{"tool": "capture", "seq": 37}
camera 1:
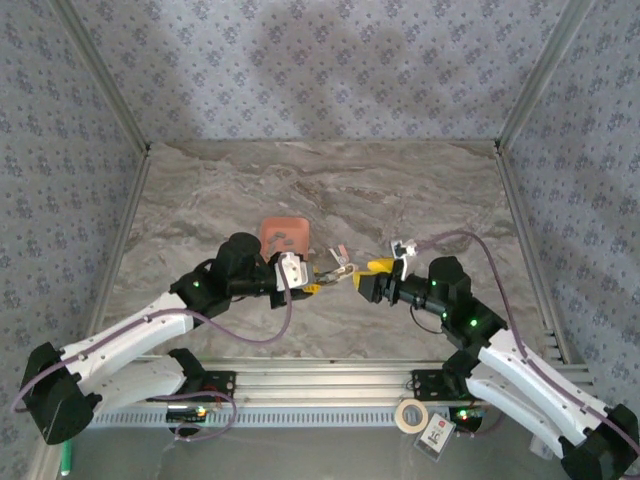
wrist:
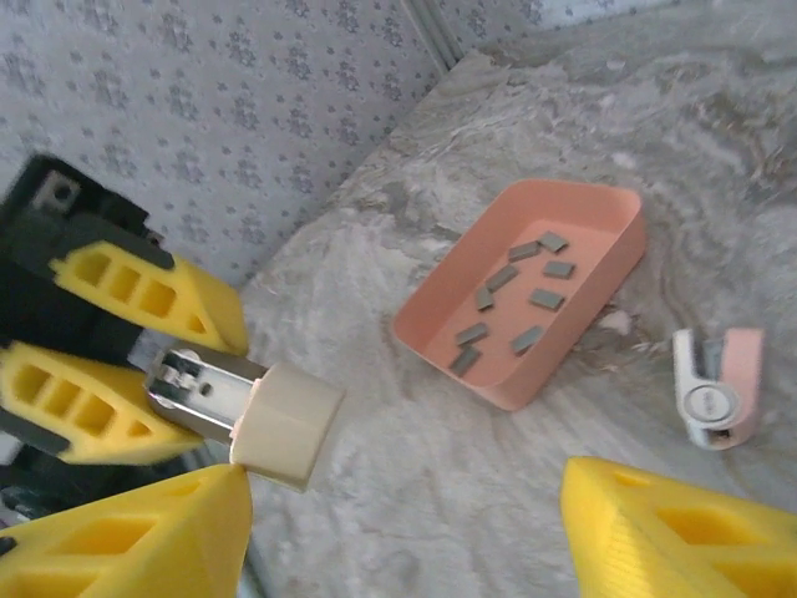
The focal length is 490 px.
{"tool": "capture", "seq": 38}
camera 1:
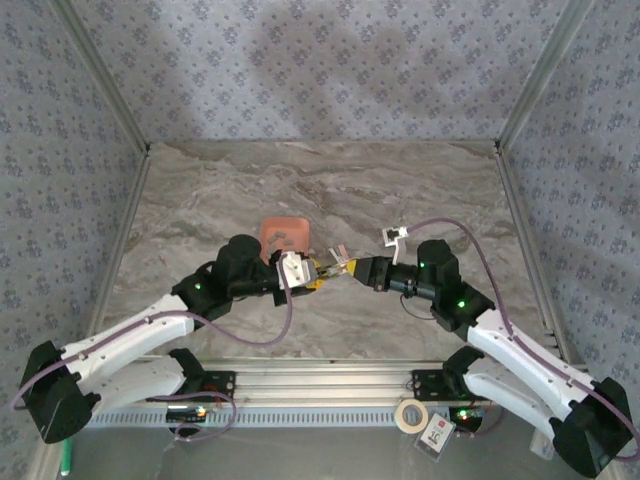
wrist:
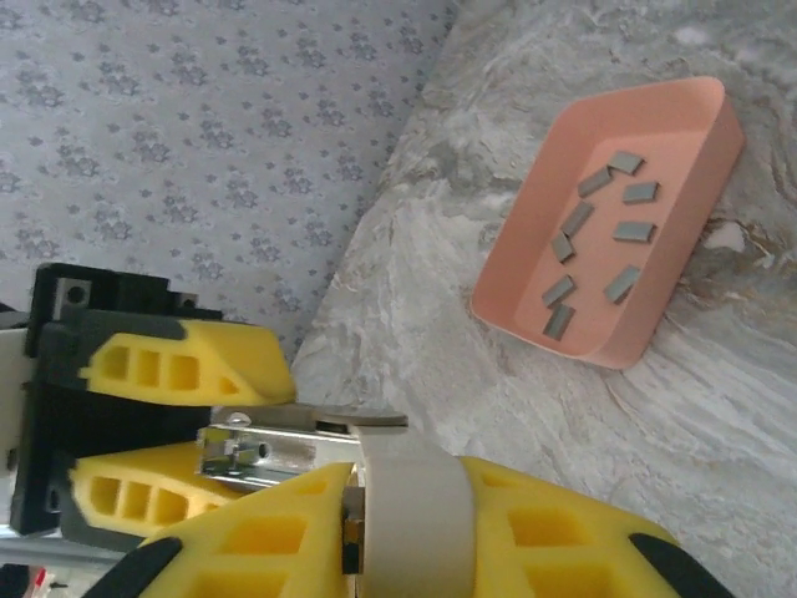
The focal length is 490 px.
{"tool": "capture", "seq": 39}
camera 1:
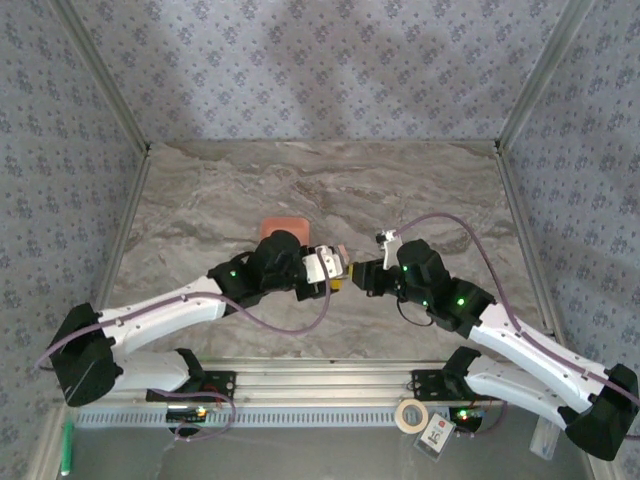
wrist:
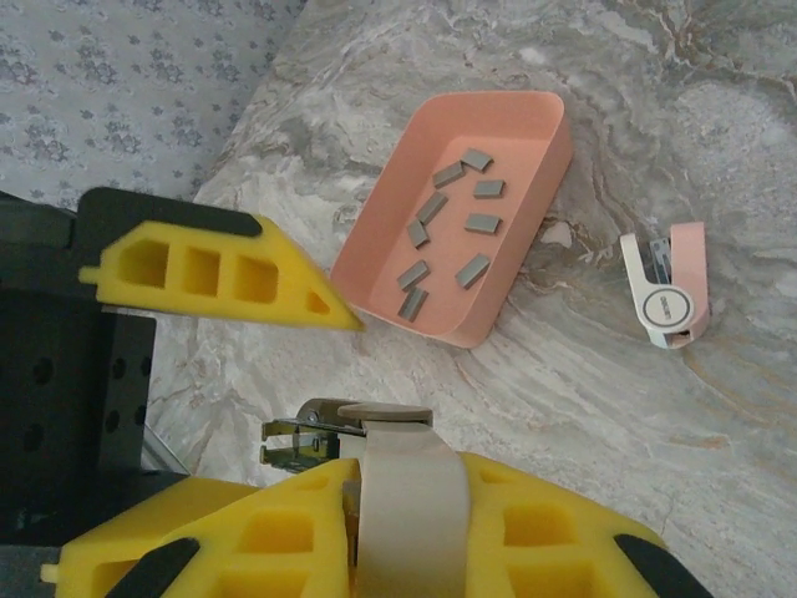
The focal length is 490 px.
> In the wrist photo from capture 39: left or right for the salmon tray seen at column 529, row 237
right
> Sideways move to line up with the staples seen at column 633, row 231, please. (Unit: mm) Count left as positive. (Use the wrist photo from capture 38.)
-154
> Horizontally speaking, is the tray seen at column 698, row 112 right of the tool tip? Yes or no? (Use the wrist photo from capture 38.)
Yes
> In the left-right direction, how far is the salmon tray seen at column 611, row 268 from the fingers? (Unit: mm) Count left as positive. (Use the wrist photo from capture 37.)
-143
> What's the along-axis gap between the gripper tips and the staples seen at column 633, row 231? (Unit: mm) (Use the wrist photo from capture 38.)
239
